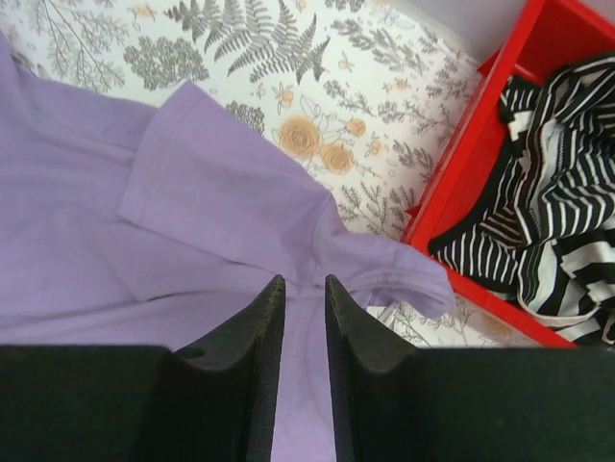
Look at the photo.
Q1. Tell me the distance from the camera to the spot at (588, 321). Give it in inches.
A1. From the look of it, the spot at (588, 321) is 15 in from the camera.

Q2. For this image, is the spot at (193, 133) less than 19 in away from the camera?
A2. yes

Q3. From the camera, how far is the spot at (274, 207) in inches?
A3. The picture puts the spot at (274, 207) at a depth of 14 in.

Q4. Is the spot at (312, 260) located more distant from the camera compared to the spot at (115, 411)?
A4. yes

